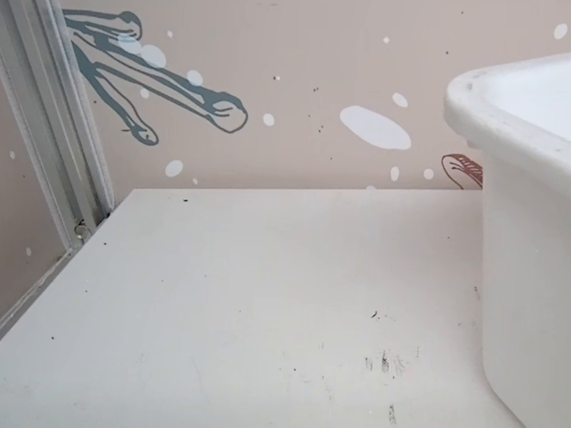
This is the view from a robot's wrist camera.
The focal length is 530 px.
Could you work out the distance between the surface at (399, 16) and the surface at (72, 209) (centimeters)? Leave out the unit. 33.0
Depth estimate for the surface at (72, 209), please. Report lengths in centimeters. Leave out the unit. 52.7
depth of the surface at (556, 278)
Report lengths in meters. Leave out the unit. 0.179
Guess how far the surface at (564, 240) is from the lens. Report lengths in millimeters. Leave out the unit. 168
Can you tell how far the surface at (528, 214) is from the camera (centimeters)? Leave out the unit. 18.4
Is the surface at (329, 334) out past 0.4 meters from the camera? no
